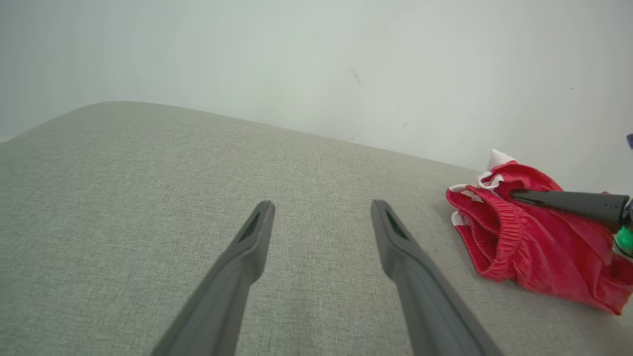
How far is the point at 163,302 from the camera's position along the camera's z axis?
142mm

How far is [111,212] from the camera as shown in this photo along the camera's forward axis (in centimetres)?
18.4

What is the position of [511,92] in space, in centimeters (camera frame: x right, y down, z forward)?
(46.2, -18.0, 55.0)

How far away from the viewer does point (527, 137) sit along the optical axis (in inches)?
24.15

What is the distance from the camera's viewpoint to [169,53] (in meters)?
0.50

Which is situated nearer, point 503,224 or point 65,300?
point 65,300

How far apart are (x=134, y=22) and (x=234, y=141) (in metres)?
0.40

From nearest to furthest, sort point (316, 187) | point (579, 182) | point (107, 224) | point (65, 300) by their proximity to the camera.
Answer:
1. point (65, 300)
2. point (107, 224)
3. point (316, 187)
4. point (579, 182)

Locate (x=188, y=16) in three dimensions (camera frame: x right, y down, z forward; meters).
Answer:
(-0.245, -0.298, 0.462)

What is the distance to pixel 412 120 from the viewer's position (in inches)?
22.86

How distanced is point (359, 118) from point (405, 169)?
0.26m

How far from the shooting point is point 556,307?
19.9 cm

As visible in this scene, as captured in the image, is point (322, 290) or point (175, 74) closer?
point (322, 290)

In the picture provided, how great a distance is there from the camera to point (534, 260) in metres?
0.18

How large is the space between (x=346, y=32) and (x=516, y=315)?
50.0 centimetres

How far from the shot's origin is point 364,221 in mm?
229

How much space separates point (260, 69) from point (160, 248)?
0.44 metres
